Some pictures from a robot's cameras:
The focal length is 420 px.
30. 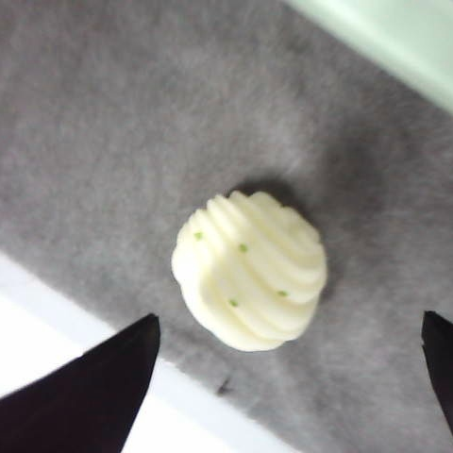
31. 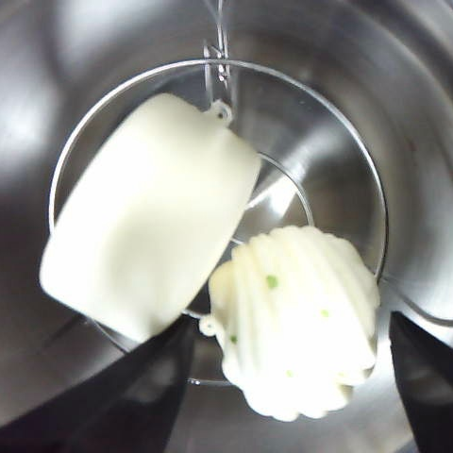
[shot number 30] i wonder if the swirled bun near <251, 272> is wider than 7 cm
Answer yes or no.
No.

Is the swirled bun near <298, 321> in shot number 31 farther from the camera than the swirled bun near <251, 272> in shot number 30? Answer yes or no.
No.

